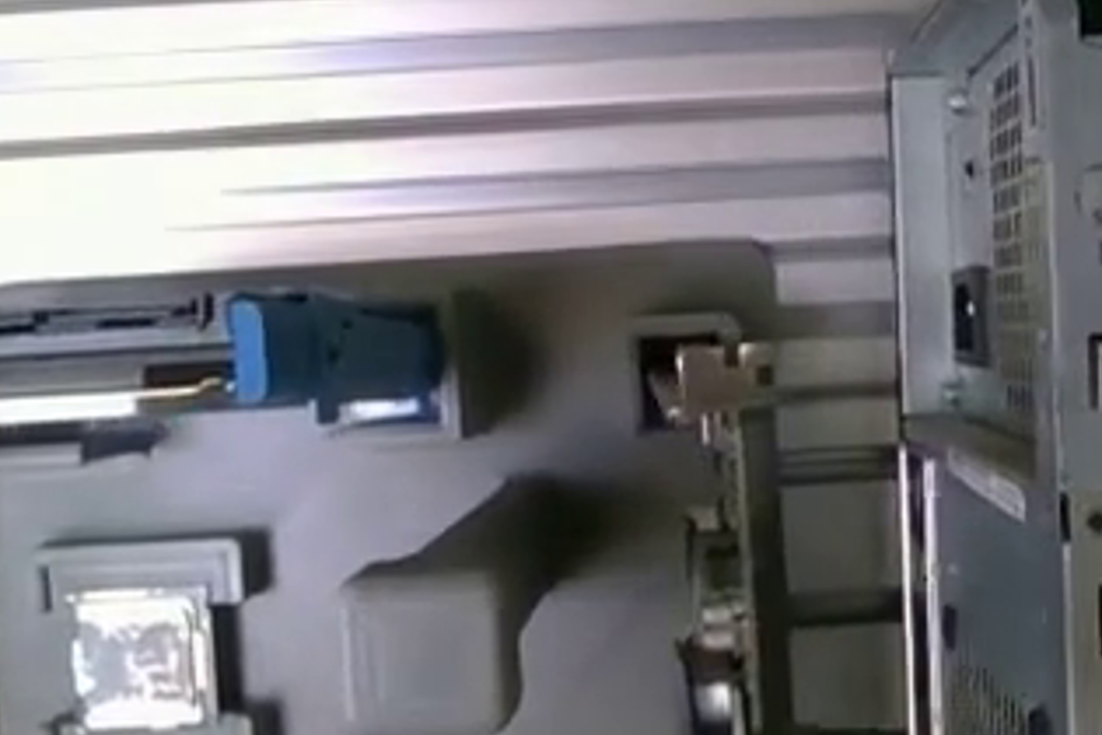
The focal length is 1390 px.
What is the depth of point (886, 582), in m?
0.380
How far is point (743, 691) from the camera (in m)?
0.305
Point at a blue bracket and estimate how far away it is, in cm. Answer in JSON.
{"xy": [309, 348], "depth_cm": 22.8}
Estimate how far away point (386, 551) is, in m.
0.370
